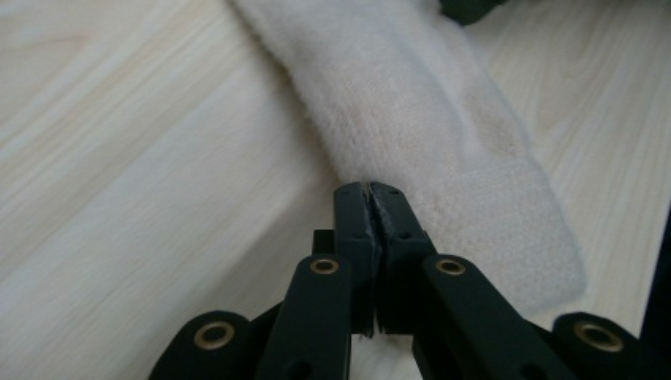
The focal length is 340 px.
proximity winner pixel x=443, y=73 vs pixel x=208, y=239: pixel x=208, y=239
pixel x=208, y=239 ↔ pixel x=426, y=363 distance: 76 millimetres
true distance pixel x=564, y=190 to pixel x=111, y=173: 177 millimetres
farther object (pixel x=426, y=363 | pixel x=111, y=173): pixel x=111, y=173
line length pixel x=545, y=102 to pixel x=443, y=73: 61 millimetres
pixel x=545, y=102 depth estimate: 162 millimetres
